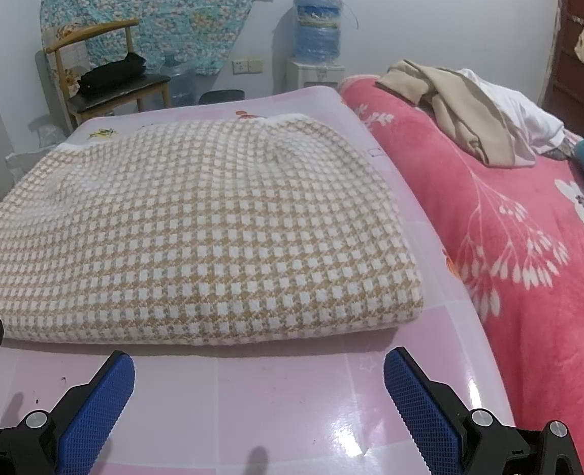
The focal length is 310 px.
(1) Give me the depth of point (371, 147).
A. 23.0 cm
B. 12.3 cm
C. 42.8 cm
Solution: C. 42.8 cm
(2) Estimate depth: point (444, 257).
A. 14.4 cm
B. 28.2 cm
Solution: B. 28.2 cm
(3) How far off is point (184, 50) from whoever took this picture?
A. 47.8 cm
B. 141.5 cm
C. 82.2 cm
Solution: B. 141.5 cm
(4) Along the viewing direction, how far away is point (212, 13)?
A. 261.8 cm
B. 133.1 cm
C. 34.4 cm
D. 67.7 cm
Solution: B. 133.1 cm
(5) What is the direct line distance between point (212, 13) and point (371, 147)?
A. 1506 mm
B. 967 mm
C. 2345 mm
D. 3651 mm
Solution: A. 1506 mm
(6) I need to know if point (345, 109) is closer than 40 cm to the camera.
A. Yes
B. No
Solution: B. No
